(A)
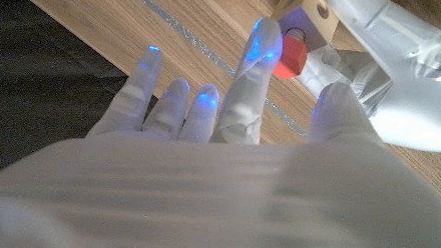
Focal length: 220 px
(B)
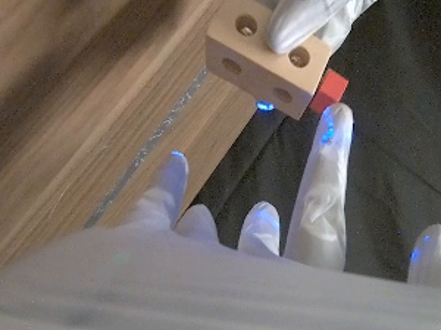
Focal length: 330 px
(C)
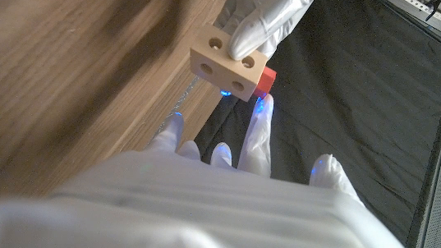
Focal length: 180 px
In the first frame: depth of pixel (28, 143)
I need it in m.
Roughly 0.429 m.
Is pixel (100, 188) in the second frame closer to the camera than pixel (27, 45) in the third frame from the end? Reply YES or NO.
YES.
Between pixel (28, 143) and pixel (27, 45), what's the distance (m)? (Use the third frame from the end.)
Roughly 0.208 m.
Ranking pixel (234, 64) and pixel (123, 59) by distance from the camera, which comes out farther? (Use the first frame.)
Pixel (123, 59).
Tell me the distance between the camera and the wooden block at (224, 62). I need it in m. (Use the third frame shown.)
Roughly 0.151 m.
